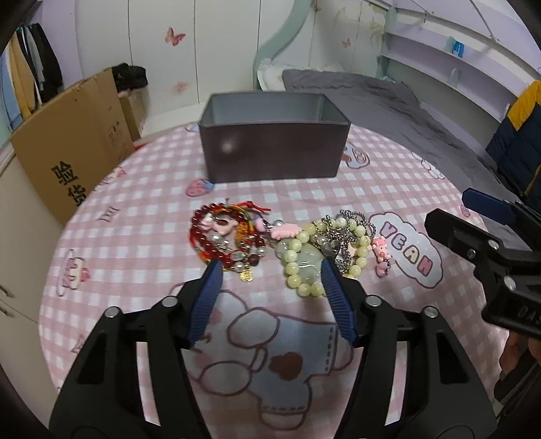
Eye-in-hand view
Please report the distance between the lens and the surface at column 420, row 88. Give it in cm. Reply in plain English.
I'd say 115.1 cm.
Work out how far the surface at column 372, row 308 is from the surface at column 301, row 67. Give it in cm. Reply in plain English.
~157.7 cm
I'd like the distance from the camera to the surface at column 218, row 188. Give it in cm. Reply in plain English.
Roughly 21.0 cm from the viewpoint.
